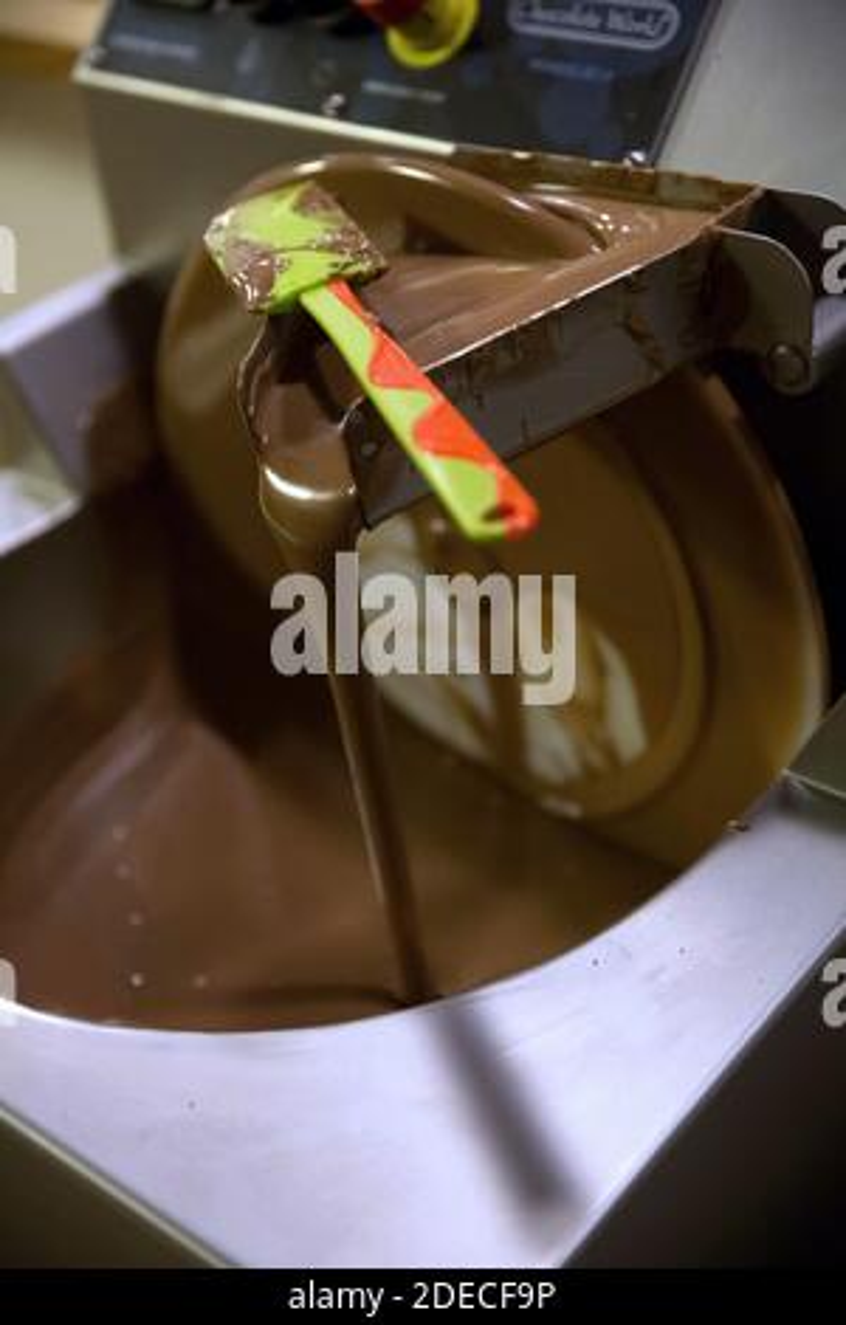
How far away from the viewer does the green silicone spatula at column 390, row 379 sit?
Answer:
~43.4 inches
